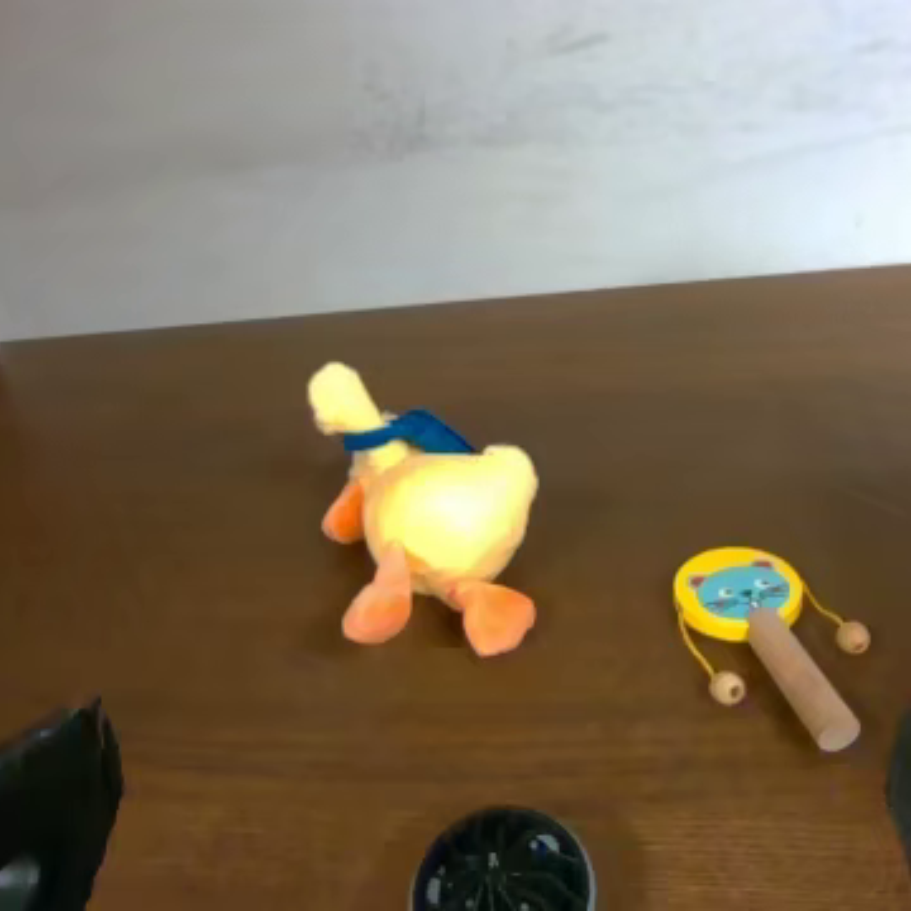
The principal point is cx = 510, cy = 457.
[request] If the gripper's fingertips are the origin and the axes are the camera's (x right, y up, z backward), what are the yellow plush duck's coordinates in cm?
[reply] [-2.9, 1.5, -24.0]
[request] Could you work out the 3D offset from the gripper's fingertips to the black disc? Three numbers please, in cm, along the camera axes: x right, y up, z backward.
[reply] [-0.1, -8.2, -13.9]
